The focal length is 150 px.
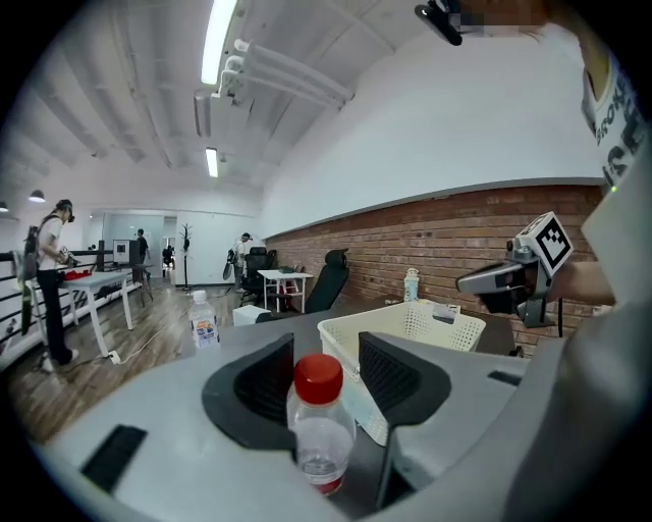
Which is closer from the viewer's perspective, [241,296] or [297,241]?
[297,241]

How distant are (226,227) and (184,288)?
2.07 meters

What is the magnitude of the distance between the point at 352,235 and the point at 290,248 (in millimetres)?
1604

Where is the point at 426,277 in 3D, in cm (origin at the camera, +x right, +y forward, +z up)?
(65.6, 90.8, -12.3)

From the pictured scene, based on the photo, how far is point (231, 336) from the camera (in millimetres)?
468

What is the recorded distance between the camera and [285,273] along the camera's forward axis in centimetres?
215.9

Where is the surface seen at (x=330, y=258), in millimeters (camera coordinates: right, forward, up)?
(37, 1433, 7)

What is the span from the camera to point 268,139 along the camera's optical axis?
240.6 centimetres

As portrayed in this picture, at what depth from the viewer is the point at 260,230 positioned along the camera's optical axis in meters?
4.60

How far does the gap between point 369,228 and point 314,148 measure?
1.51m

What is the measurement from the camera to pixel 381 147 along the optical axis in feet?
3.32

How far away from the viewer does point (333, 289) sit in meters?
1.21

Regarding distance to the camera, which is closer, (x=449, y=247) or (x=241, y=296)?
(x=449, y=247)

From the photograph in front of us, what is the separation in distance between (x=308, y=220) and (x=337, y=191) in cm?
62.9

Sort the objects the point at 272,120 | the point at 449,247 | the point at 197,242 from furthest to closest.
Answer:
the point at 197,242, the point at 272,120, the point at 449,247

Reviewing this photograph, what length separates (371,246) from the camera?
1.30 meters

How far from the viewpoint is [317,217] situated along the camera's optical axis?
177.2cm

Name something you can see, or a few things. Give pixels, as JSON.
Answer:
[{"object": "bottle", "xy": [320, 424]}]
